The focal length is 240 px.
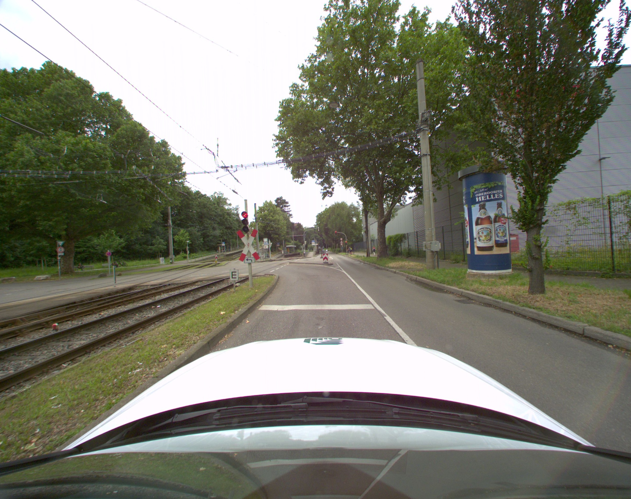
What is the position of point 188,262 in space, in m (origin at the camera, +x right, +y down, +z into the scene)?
(-26.52, 2.83, 47.73)

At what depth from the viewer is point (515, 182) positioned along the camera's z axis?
6.09 meters

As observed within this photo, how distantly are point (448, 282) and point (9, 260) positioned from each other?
59117mm

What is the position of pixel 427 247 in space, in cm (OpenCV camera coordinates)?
(573, -5, 1256)

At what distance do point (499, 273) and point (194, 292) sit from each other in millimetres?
12338

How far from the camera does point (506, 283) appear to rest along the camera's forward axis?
23.9 ft

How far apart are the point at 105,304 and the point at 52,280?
23.1m

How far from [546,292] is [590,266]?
19.1 ft

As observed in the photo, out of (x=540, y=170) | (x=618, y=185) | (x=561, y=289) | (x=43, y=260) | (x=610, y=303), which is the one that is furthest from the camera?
(x=43, y=260)

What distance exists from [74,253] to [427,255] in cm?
3757

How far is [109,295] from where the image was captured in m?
11.5

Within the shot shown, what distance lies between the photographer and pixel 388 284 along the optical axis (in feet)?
33.4

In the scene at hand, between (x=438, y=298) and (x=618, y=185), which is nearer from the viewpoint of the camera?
(x=438, y=298)

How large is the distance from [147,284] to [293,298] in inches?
453

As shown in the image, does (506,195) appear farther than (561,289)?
Yes

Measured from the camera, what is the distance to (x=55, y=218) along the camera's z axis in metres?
22.0

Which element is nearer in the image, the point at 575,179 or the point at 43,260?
the point at 575,179

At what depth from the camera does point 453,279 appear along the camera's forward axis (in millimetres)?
8880

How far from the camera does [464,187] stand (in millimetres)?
9130

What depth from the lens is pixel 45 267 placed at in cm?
3652

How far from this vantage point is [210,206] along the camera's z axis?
68767 mm

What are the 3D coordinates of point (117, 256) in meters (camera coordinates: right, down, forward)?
(-42.61, 1.75, 49.68)

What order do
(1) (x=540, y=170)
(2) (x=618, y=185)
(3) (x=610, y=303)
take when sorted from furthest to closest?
(2) (x=618, y=185) > (1) (x=540, y=170) > (3) (x=610, y=303)
